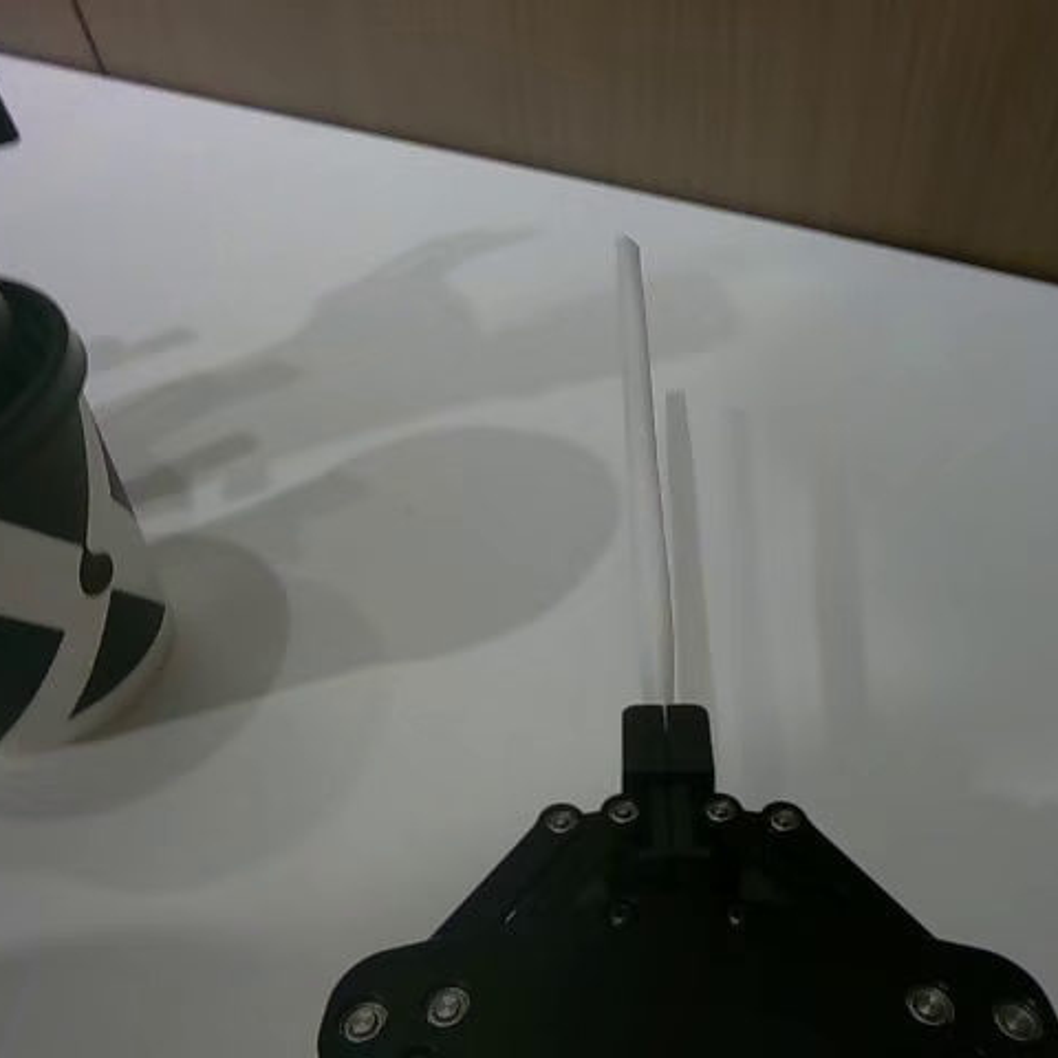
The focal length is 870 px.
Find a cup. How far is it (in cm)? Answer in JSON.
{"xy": [34, 607], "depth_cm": 18.7}
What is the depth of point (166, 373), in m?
0.336
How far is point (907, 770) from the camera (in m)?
0.215
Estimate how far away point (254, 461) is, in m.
0.299
